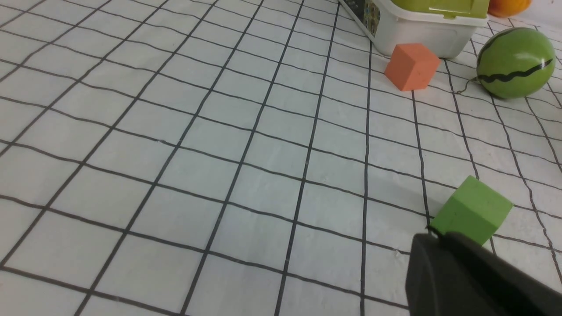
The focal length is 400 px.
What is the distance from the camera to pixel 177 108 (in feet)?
1.053

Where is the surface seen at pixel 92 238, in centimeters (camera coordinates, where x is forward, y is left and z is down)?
(22.3, 10.7, 4.2)

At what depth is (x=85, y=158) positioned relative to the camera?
263 millimetres

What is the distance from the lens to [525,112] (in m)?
0.452

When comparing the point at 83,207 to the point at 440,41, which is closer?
the point at 83,207

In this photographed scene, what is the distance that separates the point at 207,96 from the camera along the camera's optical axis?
34.1 centimetres

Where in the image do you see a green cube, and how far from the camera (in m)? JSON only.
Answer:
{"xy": [472, 208], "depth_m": 0.259}

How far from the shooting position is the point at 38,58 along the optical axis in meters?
0.327

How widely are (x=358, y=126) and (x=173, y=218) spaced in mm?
189

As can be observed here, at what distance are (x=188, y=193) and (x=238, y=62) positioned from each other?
0.586ft

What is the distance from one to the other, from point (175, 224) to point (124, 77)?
0.520ft

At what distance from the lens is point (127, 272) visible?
0.699 ft

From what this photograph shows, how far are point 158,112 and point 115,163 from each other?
0.208 feet

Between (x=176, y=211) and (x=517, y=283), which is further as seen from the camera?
(x=176, y=211)

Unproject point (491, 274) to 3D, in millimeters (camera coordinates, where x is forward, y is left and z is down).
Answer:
(94, -49, 26)

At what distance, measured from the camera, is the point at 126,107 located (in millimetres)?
309

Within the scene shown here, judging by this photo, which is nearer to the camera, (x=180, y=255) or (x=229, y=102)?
(x=180, y=255)

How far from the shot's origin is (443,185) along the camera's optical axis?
32.5 centimetres
